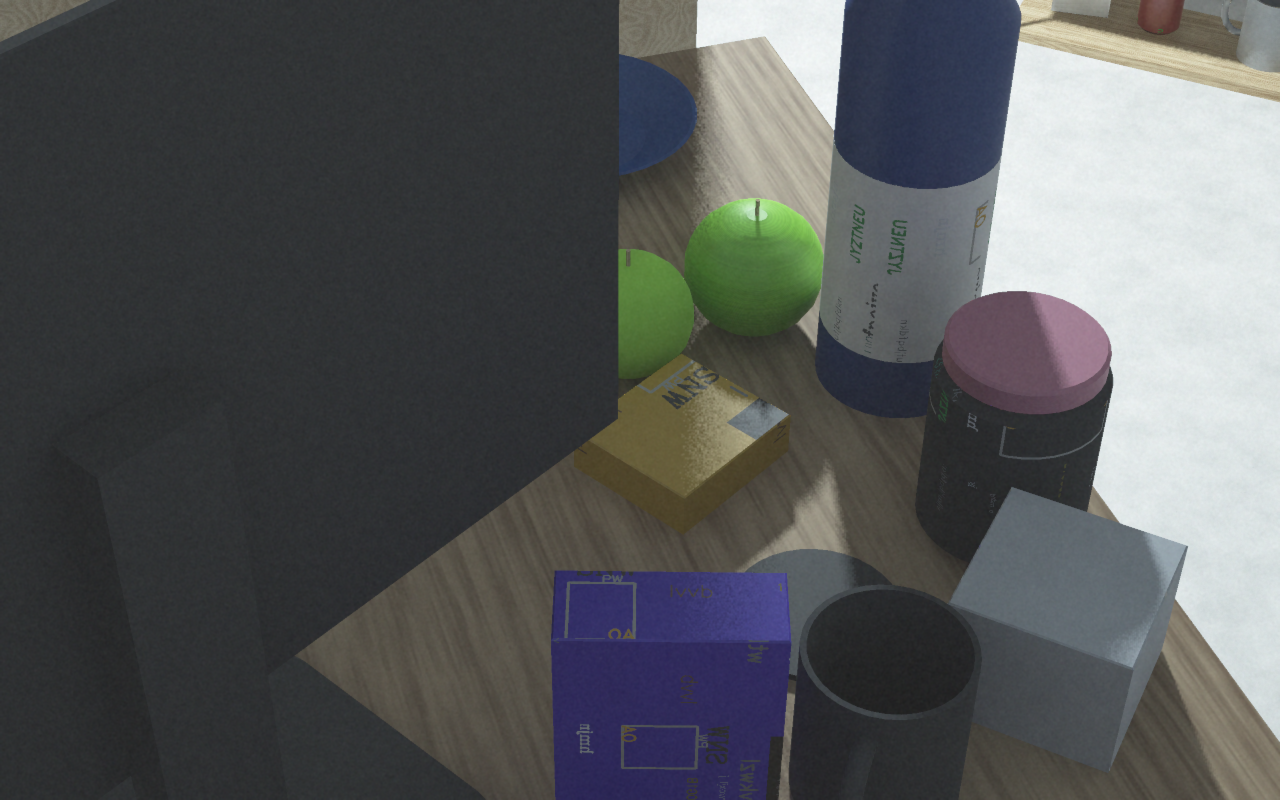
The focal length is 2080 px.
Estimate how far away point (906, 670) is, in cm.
96.6
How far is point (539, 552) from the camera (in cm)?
107.6
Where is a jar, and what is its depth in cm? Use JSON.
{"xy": [1011, 413], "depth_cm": 100.0}
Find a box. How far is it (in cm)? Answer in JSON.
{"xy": [1066, 624], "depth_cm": 94.2}
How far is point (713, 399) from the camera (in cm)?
112.7
